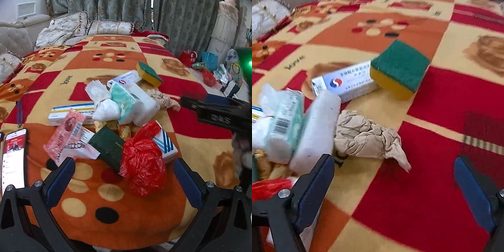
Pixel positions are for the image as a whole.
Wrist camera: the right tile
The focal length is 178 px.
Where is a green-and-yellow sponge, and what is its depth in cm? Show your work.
Location: (398, 72)
Edge pixels: (378, 55), (421, 82)
Size in pixels = √((421 − 378)² + (82 − 55)²) = 51 px
True size ≈ 6.7 cm
Distance from the camera = focal length × true size ÷ size in pixels = 178 × 6.7 ÷ 51 = 23.4 cm
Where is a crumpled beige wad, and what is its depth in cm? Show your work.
Location: (367, 136)
Edge pixels: (335, 130), (401, 145)
Size in pixels = √((401 − 335)² + (145 − 130)²) = 68 px
True size ≈ 6.5 cm
Distance from the camera = focal length × true size ÷ size in pixels = 178 × 6.5 ÷ 68 = 17.0 cm
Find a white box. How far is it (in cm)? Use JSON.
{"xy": [344, 81], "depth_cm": 24.5}
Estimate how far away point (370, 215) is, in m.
0.14
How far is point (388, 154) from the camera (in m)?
0.17
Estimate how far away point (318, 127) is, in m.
0.16
